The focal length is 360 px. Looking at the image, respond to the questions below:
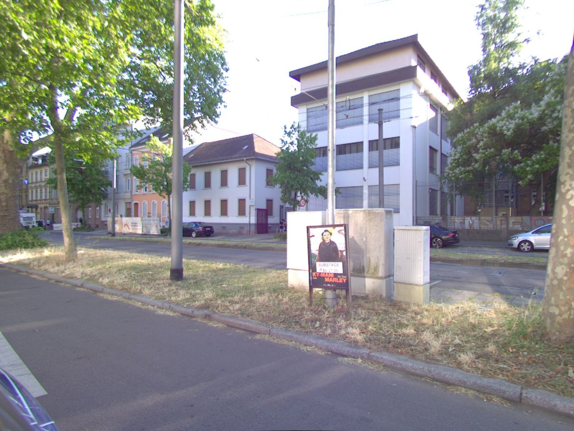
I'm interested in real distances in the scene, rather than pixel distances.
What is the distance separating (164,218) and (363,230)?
45058 mm

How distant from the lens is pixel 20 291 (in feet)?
25.4

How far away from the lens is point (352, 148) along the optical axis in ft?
102

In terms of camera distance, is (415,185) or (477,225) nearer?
(477,225)

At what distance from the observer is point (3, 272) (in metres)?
10.6

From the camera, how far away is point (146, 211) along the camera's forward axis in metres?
50.0

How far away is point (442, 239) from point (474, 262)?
8.96 meters

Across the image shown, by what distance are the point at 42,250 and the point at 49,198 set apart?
6520 centimetres

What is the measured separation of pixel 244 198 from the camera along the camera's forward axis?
3847 centimetres

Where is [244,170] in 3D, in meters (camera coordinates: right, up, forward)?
(-4.50, 4.65, 38.58)

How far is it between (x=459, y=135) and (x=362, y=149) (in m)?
8.10

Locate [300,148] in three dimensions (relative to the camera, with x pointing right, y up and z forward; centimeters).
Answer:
(112, 515, 2813)

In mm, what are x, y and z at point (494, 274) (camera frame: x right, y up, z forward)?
(6075, -1688, 10220)

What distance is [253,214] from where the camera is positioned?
1483 inches

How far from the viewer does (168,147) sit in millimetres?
38982

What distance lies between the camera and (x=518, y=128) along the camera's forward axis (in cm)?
2264

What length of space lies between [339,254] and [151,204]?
159 ft

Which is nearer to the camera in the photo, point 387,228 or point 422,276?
point 387,228

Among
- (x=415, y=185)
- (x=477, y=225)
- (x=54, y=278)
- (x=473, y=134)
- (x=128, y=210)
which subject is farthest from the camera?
(x=128, y=210)

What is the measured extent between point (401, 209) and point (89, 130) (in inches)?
889

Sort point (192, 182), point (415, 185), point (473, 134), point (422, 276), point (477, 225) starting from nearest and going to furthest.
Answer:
point (422, 276), point (473, 134), point (477, 225), point (415, 185), point (192, 182)

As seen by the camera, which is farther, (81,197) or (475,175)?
(81,197)

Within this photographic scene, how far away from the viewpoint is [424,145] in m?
29.9
